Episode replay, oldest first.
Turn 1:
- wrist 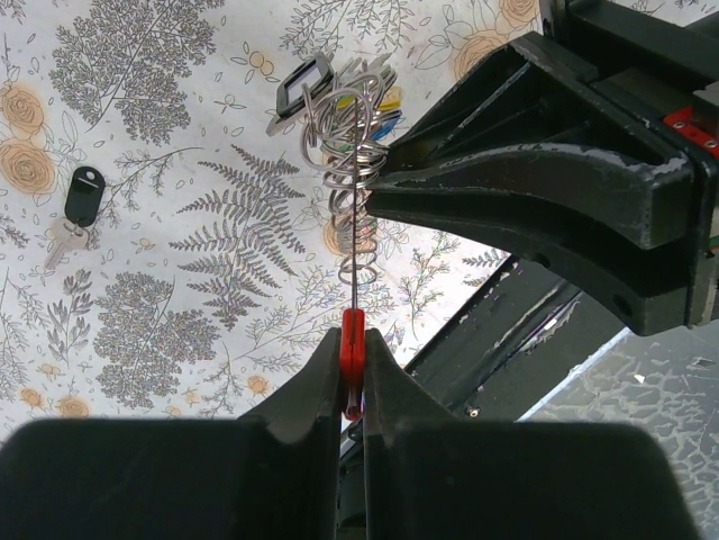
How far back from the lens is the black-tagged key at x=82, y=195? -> around 12.5 inches
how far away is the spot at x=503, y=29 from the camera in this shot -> around 10.6 inches
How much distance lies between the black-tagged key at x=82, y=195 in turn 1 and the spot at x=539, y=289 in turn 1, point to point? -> around 14.1 inches
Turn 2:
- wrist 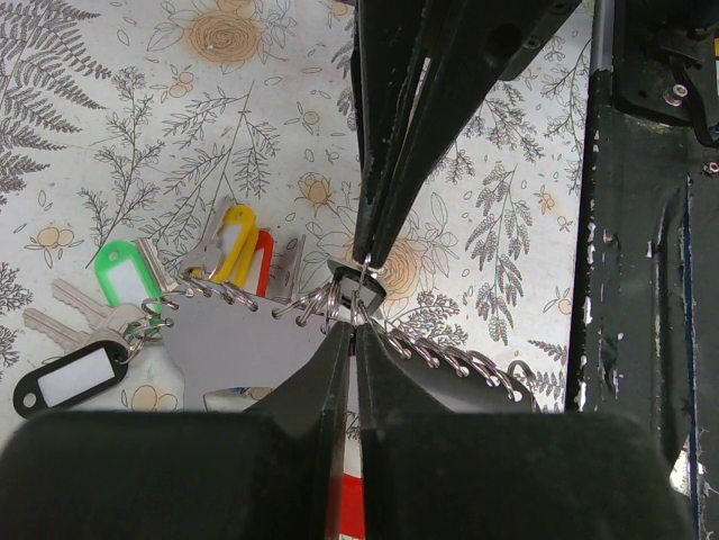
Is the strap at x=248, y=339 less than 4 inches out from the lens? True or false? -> false
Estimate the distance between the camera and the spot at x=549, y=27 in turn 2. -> around 5.0 inches
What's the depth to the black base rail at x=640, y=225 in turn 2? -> around 10.2 inches
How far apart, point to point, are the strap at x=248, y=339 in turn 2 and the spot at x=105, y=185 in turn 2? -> around 5.0 inches
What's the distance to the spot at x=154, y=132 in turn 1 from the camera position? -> around 11.7 inches
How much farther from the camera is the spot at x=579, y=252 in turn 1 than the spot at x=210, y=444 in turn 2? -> 4.0 inches
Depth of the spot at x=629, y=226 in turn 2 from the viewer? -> around 10.1 inches
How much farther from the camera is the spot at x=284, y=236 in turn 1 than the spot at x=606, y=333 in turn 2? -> 4.0 inches
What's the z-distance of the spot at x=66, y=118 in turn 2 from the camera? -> around 9.1 inches
